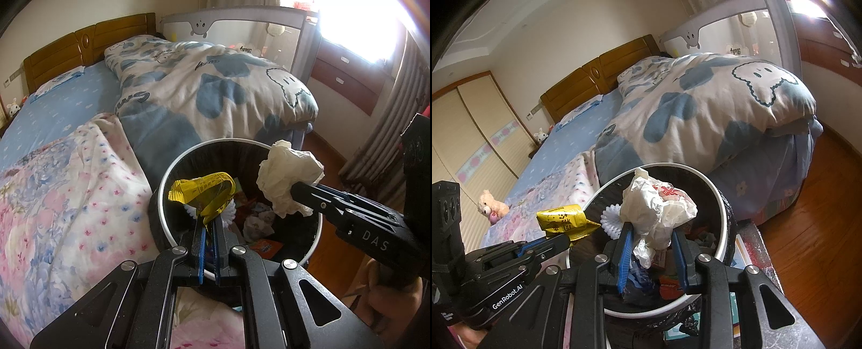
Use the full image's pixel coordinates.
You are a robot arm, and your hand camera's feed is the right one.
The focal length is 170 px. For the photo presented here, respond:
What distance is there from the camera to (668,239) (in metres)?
0.115

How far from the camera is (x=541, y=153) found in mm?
1223

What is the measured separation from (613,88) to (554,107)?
2.998 feet

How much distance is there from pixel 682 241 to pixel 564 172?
408mm

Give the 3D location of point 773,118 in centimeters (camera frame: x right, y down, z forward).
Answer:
(23.3, -12.4, 22.7)

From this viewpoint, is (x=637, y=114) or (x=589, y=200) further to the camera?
(x=637, y=114)

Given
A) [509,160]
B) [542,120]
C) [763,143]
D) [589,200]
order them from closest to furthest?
[589,200]
[763,143]
[509,160]
[542,120]

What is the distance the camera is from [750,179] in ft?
1.213

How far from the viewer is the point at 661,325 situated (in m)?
0.104

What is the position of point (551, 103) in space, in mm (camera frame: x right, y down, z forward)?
(-1406, -1150, 1849)

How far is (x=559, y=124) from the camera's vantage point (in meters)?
1.743

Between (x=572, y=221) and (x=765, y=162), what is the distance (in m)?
0.432

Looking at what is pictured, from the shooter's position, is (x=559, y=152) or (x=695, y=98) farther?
(x=559, y=152)

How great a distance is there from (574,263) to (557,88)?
2422mm

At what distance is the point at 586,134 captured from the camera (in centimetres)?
88.4

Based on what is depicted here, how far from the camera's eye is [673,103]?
0.985ft

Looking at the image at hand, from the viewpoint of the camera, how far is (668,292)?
17.5cm
